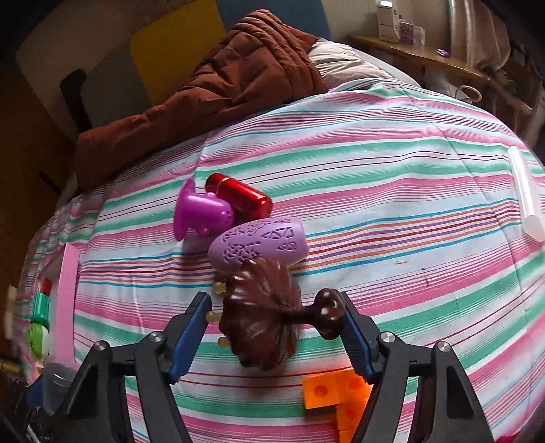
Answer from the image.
### How do point [154, 328] and point [253, 361] compare, which is closer to the camera?
A) point [253, 361] B) point [154, 328]
A)

### When you look at this picture and think about how far things are from the camera, which would you say is nearer, point [128, 283] or point [266, 119]?
A) point [266, 119] B) point [128, 283]
B)

### Can you tell how much farther the camera is from point [125, 104] than from point [195, 124]?
A) 0.17 metres B) 0.64 metres C) 1.24 metres D) 0.33 metres
D)

